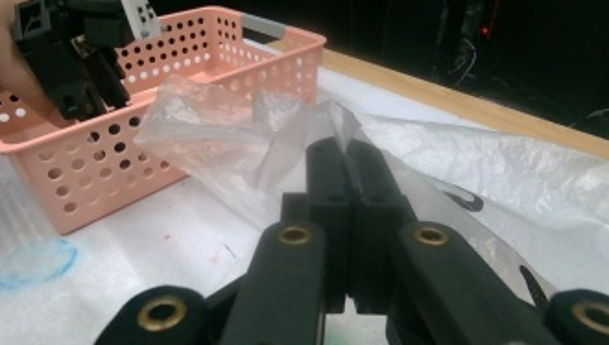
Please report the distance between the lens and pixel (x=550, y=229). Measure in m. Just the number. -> 0.280
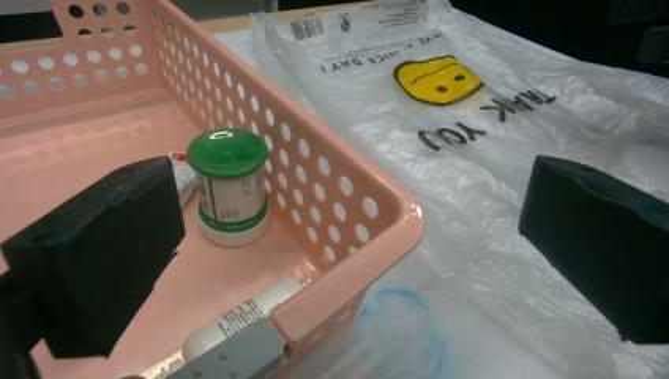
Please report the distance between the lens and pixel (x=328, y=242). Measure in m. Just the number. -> 0.172
